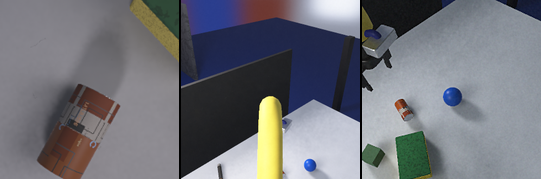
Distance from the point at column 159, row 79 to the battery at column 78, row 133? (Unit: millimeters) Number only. 79
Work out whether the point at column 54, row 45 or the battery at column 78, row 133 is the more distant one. point at column 54, row 45
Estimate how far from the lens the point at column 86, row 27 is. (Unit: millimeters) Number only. 273
